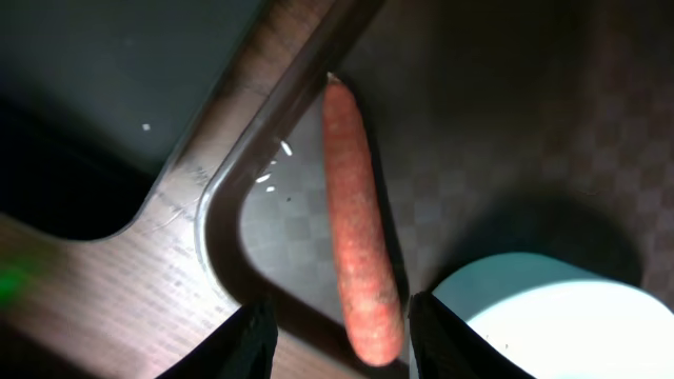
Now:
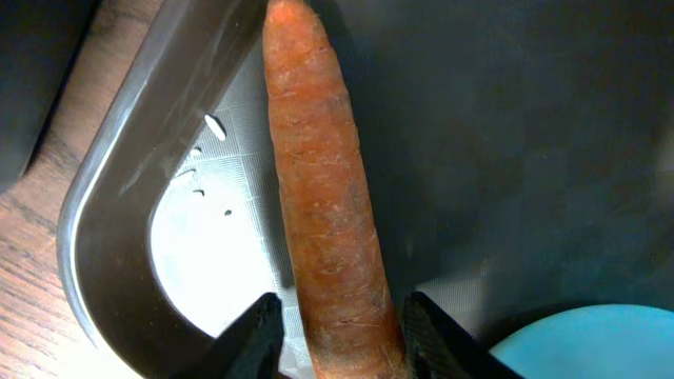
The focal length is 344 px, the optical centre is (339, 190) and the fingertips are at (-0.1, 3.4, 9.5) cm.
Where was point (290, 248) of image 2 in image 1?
[330, 218]
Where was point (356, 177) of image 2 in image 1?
[370, 179]
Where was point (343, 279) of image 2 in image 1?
[361, 235]
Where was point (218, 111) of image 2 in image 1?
[288, 140]
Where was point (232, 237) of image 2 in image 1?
[289, 214]
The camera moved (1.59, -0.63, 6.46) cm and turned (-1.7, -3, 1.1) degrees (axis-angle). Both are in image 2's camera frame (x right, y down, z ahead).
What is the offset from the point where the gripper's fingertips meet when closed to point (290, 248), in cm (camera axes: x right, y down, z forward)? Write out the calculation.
Same point in image 1: (330, 218)
Lens distortion: small
Corrected for the turn = (330, 218) rotated by (1.7, 3, -1.1) degrees = (348, 208)
Shift in x = 348 - 290 = 58 px
Pixels from centre = 348 - 339 = 9 px
Depth = (focal length · move right - pixels from centre · move ahead) / shift = (344 · 1.59 - 9 · 6.46) / 58 = (546.96 - 58.14) / 58 = 488.82 / 58 = 8.4 cm
Right of the camera = (x - centre x) · depth / focal length = (290 - 339) · 8.4 / 344 = -1.2 cm
Down from the camera = (y - centre y) · depth / focal length = (248 - 190) · 8.4 / 344 = 1.4 cm
From the fingertips = (right, down, depth) - fingertips = (-1.2, 1.4, 8.4) - (-0.1, 3.4, 9.5) = (-1.1, -2.0, -1.1) cm
Would closing now pinch that exact spot? no
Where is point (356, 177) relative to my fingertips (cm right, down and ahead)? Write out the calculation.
Same point in image 1: (370, 179)
Lens distortion: small
Corrected for the turn = (370, 179) rotated by (1.7, 3, -1.1) degrees = (388, 168)
Shift in x = 388 - 356 = 32 px
Pixels from centre = 388 - 339 = 49 px
Depth = (focal length · move right - pixels from centre · move ahead) / shift = (344 · 1.59 - 49 · 6.46) / 32 = (546.96 - 316.54) / 32 = 230.42 / 32 = 7.2 cm
Right of the camera = (x - centre x) · depth / focal length = (356 - 339) · 7.2 / 344 = 0.4 cm
Down from the camera = (y - centre y) · depth / focal length = (177 - 190) · 7.2 / 344 = -0.3 cm
From the fingertips = (right, down, depth) - fingertips = (0.4, -0.3, 7.2) - (-0.1, 3.4, 9.5) = (0.5, -3.7, -2.3) cm
Would closing now pinch that exact spot? no
